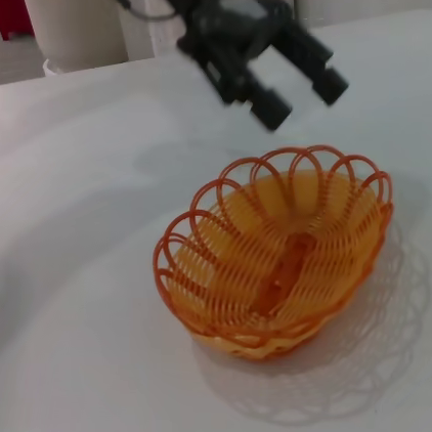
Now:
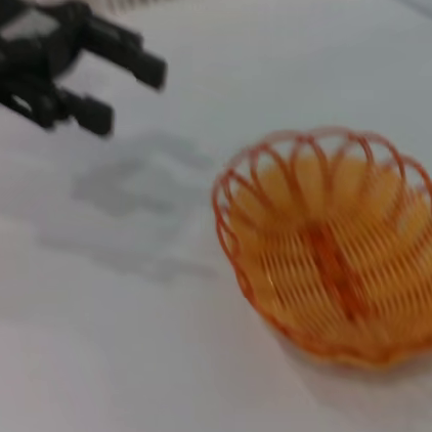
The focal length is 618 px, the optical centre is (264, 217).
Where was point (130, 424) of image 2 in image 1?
[206, 421]
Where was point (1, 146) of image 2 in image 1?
[115, 158]
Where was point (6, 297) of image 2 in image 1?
[105, 291]
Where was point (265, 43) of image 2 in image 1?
[370, 82]
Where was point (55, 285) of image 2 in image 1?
[150, 284]
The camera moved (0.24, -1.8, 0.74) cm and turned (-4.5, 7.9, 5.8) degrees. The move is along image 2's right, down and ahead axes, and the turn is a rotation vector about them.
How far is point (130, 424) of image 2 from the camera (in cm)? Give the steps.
In image 1: (206, 421)
Lens distortion: small
With the camera's turn undone = (206, 421) rotated by (4.5, -7.9, -5.8) degrees = (139, 381)
Parallax in y = 381 - 424 = -43 px
Pixels from centre = 381 - 217 = 164 px
Depth = (focal length * move down - pixels from centre * move ahead) / parallax = (618 * (-1.8) - 164 * 0.74) / (-43) = (-1112.4 - 121.36) / (-43) = -1233.76 / (-43) = 28.7 cm
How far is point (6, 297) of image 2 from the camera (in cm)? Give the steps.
In image 1: (105, 291)
Lens distortion: small
With the camera's turn undone = (105, 291) rotated by (4.5, -7.9, -5.8) degrees = (18, 265)
Parallax in y = 265 - 297 = -32 px
Pixels from centre = 265 - 217 = 48 px
Depth = (focal length * move down - pixels from centre * move ahead) / parallax = (618 * (-1.8) - 48 * 0.74) / (-32) = (-1112.4 - 35.52) / (-32) = -1147.92 / (-32) = 35.9 cm
